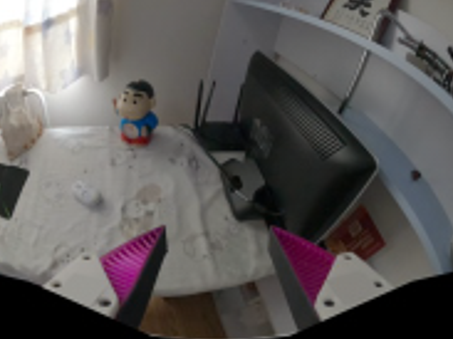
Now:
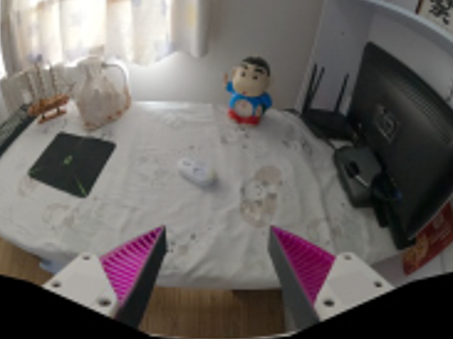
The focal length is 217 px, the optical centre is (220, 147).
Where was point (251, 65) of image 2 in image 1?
[131, 90]
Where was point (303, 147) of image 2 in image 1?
[189, 162]
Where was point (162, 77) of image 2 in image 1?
[72, 101]
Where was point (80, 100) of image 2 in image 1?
[3, 132]
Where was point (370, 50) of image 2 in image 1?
[255, 61]
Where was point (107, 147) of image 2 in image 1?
[22, 174]
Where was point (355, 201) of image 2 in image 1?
[238, 215]
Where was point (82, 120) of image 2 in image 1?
[6, 149]
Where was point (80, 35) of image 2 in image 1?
[7, 66]
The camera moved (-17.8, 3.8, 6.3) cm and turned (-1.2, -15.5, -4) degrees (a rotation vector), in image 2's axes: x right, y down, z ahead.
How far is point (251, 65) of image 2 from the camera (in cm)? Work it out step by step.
Same point in image 1: (131, 90)
Lens distortion: too large to triangulate
Estimated depth ≈ 59.7 cm
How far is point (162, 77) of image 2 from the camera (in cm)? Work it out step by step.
Same point in image 1: (72, 101)
Lens distortion: too large to triangulate
Estimated depth ≈ 96.9 cm
